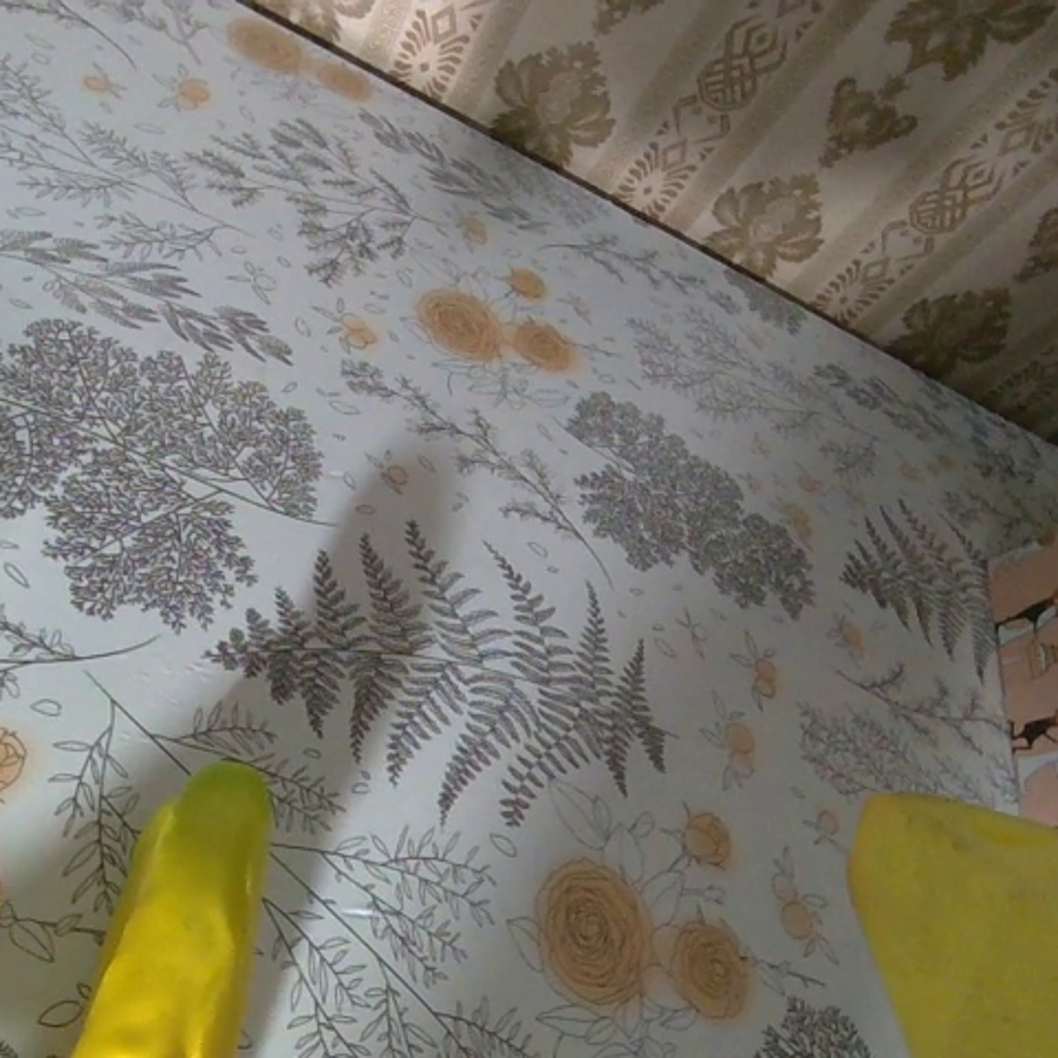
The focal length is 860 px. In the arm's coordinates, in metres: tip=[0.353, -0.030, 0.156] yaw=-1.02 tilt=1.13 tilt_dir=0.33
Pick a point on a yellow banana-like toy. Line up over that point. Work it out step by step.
Yellow banana-like toy: pixel (186, 913)
Where the gripper would land: (234, 963)
Gap right in the image ≈ -0.009 m
Gap up in the image ≈ 0.009 m
Image right, in the arm's axes = (cos(yaw), sin(yaw)) = (cos(-1.02), sin(-1.02)) = (0.523, -0.852)
Image up, in the arm's axes = (-sin(yaw), cos(yaw)) = (0.852, 0.523)
Move = gap right · image right + gap up · image up = -0.009 · (0.523, -0.852) + 0.009 · (0.852, 0.523) = (0.003, 0.012) m
New position = tip + move = (0.353, -0.030) + (0.003, 0.012) = (0.356, -0.018) m
Distance to move = √(0.003² + 0.012²) = 0.012 m
Lined up to begin with (within 0.02 m)? 0.012 < 0.02, so yes
